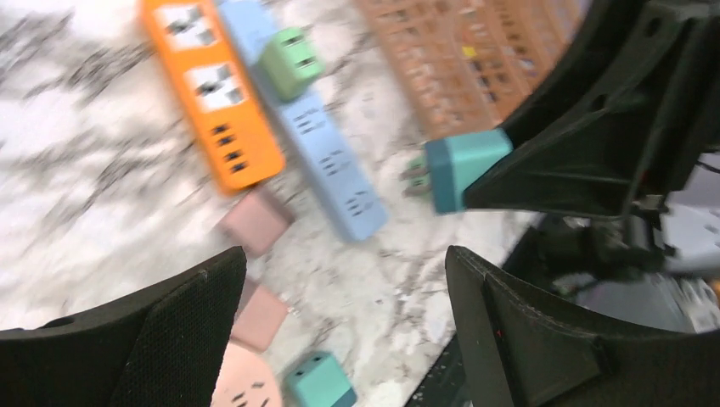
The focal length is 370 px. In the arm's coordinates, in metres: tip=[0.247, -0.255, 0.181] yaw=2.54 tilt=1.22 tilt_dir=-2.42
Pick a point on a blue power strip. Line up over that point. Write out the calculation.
Blue power strip: pixel (327, 161)
Spot straight below the gripper: (232, 281)
Gap right in the image: about 0.064 m
Gap up in the image: about 0.103 m
Image right, in the arm's axes = (cos(yaw), sin(yaw)) = (cos(2.54), sin(2.54)) = (-0.824, 0.566)
Image up, in the arm's axes = (-sin(yaw), cos(yaw)) = (-0.566, -0.824)
Move = gap right * image right + gap up * image up = 0.064 * (-0.824, 0.566) + 0.103 * (-0.566, -0.824) = (-0.111, -0.049) m
New position = tip + move = (0.247, -0.255) + (-0.111, -0.049) = (0.136, -0.304) m
Distance to move = sqrt((-0.111)^2 + (-0.049)^2) = 0.121 m
Lined up before moving (within 0.02 m)? 0.121 >= 0.02, so no
